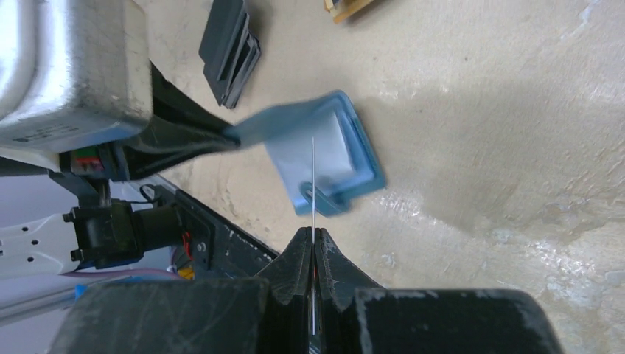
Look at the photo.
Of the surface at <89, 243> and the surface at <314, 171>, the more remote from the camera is the surface at <89, 243>.
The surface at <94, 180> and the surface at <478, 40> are 23.7 cm apart.
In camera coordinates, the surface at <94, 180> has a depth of 17.6 cm.
